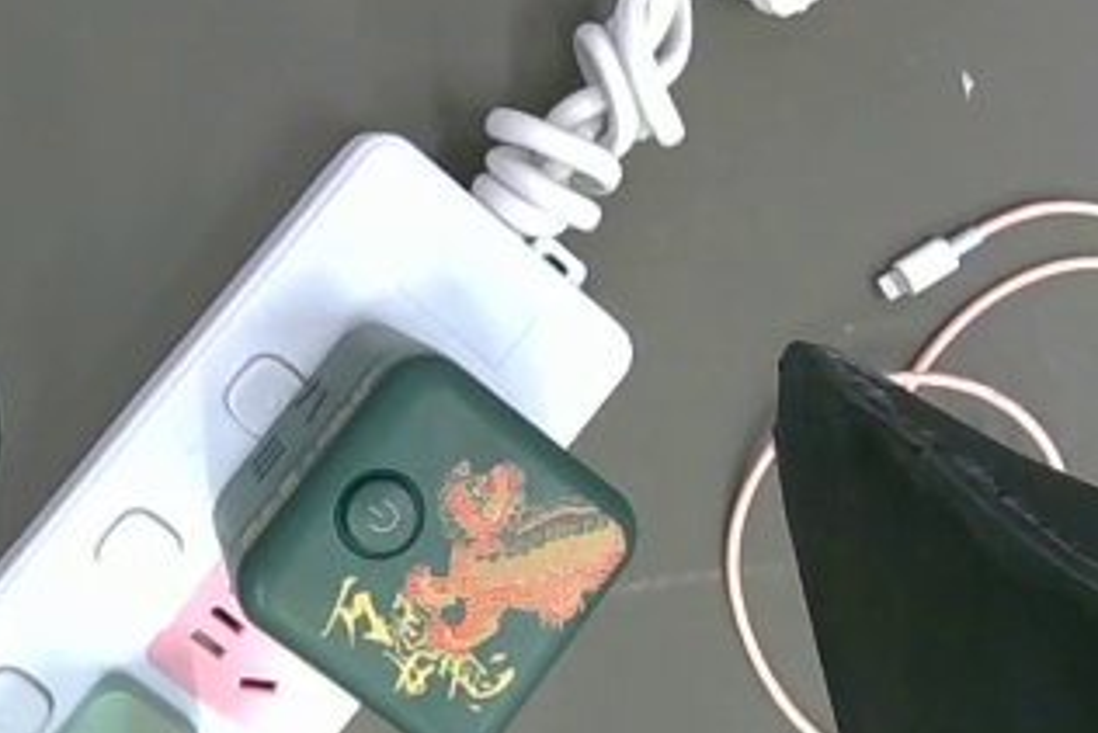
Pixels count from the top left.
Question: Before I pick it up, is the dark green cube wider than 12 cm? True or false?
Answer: false

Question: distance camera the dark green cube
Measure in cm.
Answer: 23.2 cm

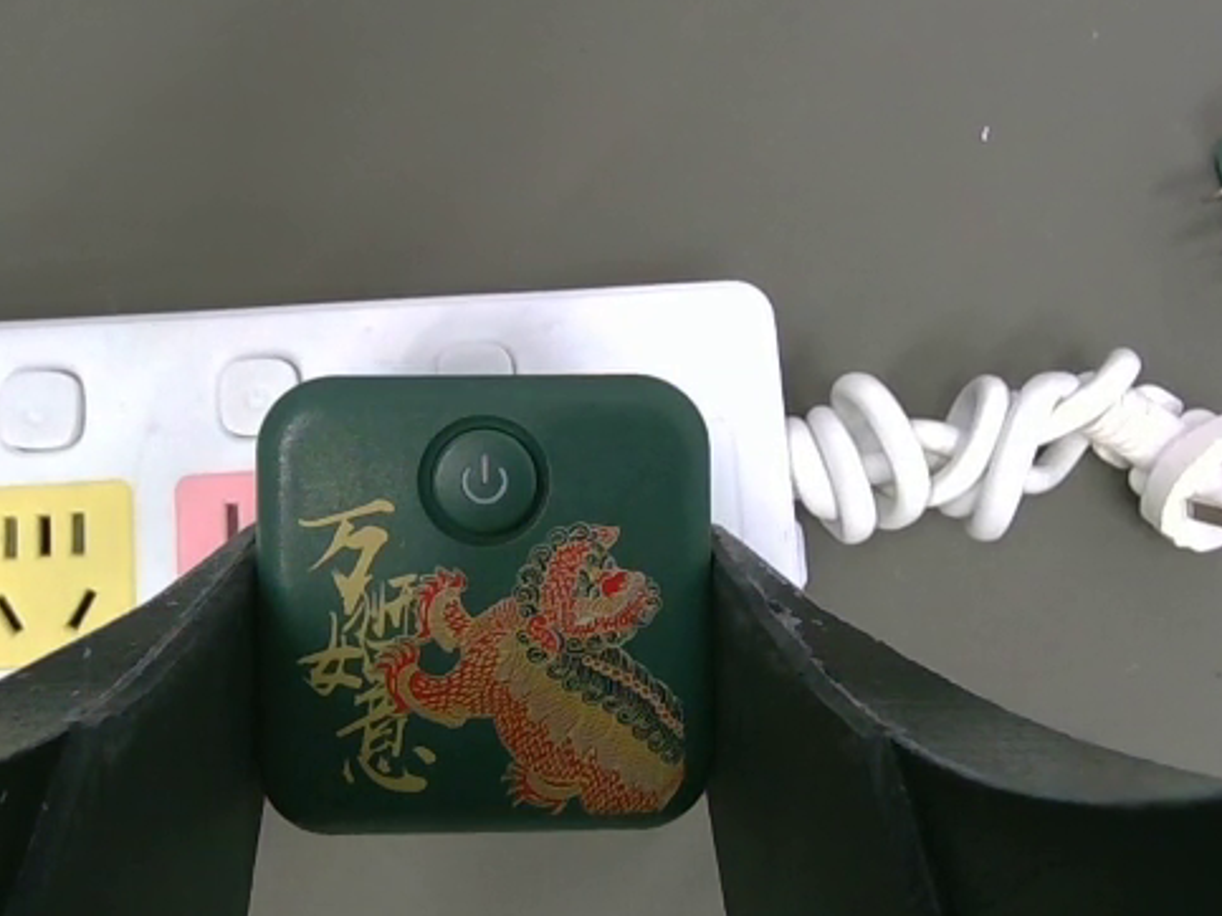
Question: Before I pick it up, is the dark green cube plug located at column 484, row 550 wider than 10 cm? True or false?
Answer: false

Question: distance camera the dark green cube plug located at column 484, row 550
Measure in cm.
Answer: 12.0 cm

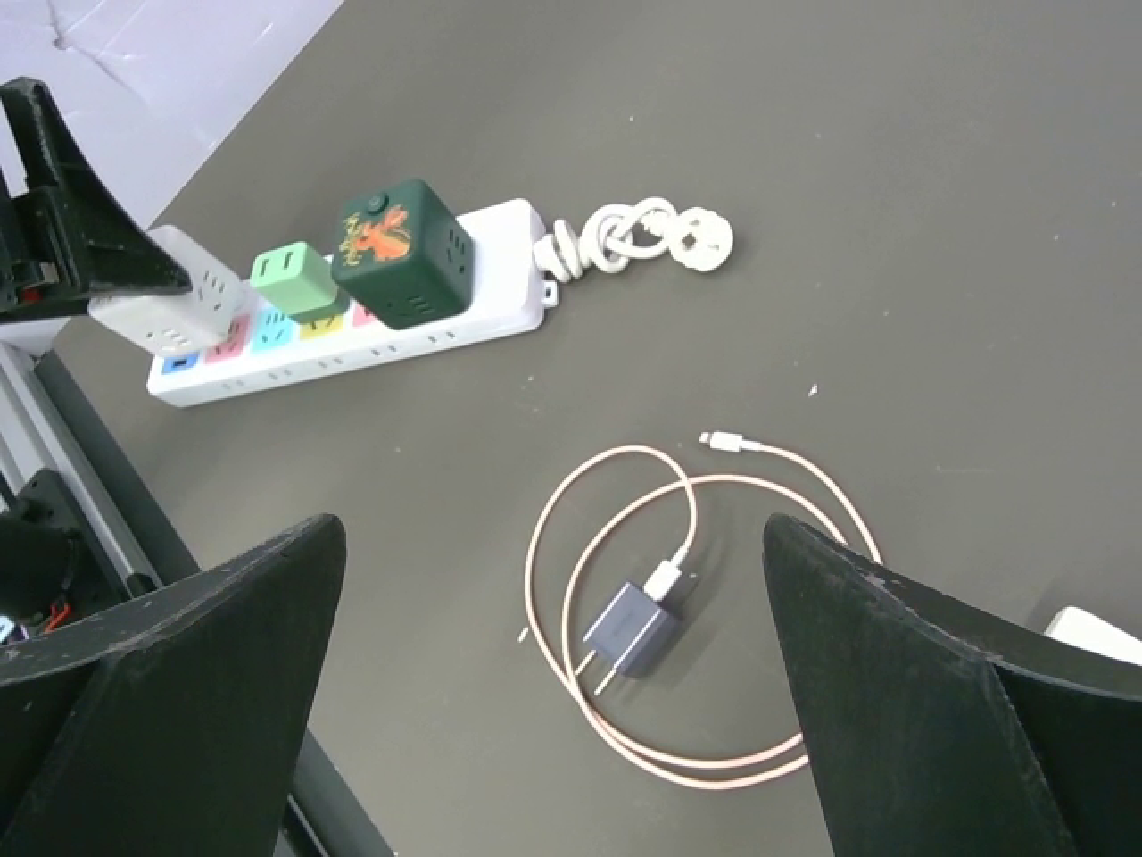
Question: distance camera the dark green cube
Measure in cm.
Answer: 35.6 cm

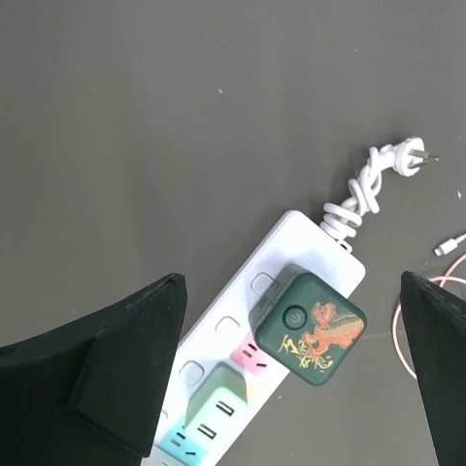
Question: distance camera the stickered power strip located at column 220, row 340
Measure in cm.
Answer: 27.8 cm

